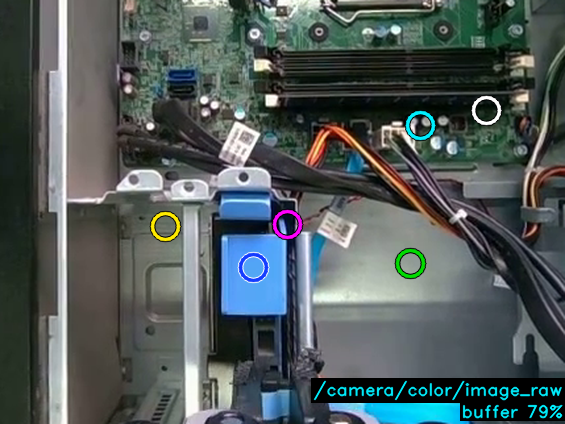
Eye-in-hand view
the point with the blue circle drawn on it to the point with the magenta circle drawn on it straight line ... 0.020 m
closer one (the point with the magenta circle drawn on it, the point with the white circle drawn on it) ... The point with the magenta circle drawn on it
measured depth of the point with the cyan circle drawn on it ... 0.311 m
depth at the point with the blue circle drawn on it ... 0.169 m
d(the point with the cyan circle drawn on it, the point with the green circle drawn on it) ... 0.085 m
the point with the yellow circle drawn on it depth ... 0.320 m
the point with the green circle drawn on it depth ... 0.333 m
